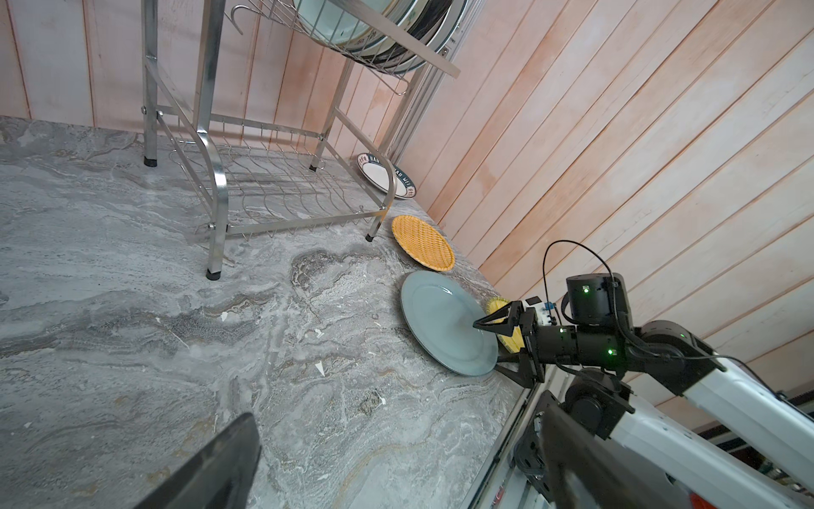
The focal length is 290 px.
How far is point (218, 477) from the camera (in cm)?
7.4
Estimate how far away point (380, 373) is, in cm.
40.3
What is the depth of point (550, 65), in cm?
68.0
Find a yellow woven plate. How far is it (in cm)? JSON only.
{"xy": [416, 236], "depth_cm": 70.3}
